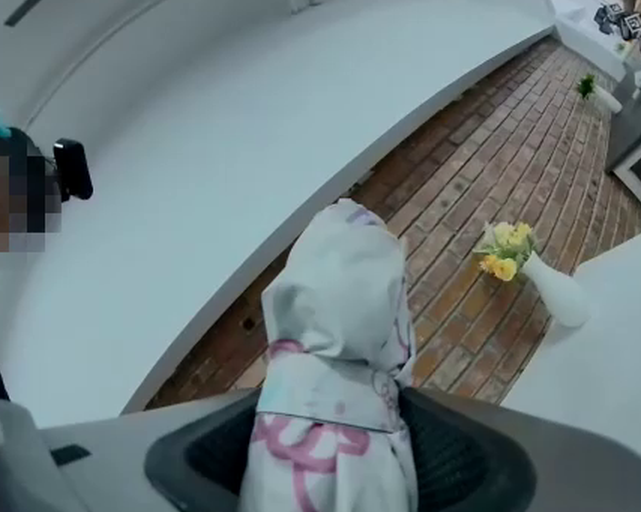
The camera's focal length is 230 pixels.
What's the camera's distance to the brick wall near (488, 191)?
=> 23.0 inches.
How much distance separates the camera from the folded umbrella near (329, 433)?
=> 2.8 inches.
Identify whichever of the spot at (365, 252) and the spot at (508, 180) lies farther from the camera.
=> The spot at (508, 180).
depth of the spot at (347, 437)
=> 2.7 inches.
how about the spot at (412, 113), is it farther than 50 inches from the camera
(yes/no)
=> No.
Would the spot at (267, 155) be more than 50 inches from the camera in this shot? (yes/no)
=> No.
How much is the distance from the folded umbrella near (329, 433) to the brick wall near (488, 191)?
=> 30.5 inches.
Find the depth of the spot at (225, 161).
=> 25.3 inches.
